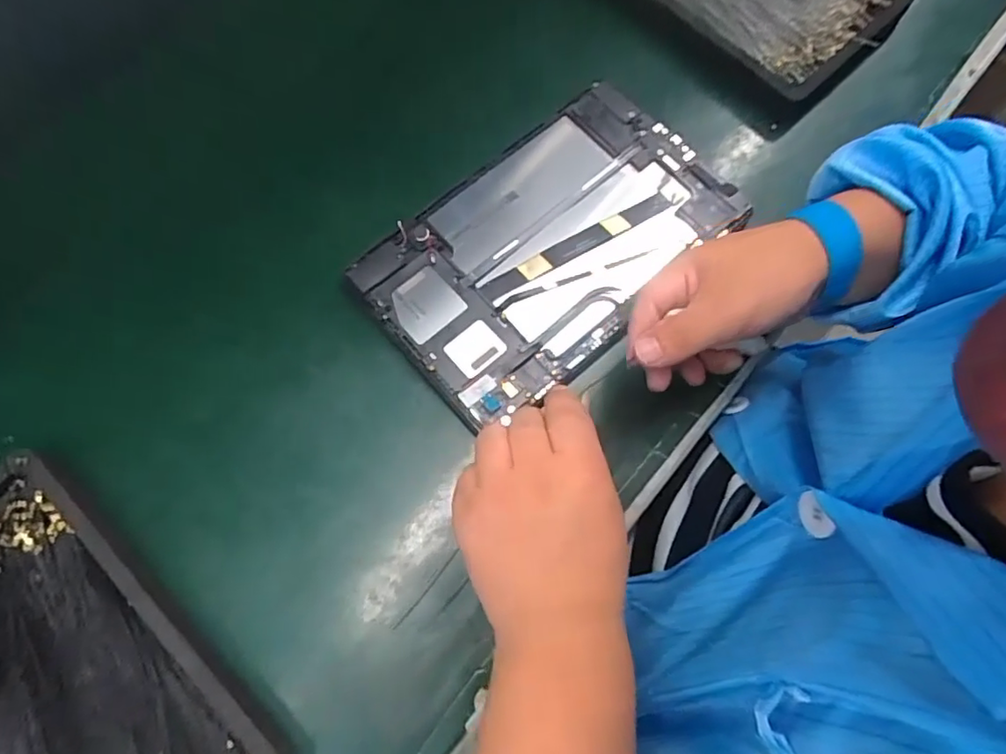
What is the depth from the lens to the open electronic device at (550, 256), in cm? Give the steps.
Edge pixels: (412, 361), (682, 136)
True size parallel to the image plane ≈ 23.7 cm
Size in the image = √((682 - 412)² + (361 - 136)²) = 351 px
Focal length ≈ 580 px
Distance from the camera = focal length · true size / size in the image = 580 · 23.7 / 351 = 39.2 cm
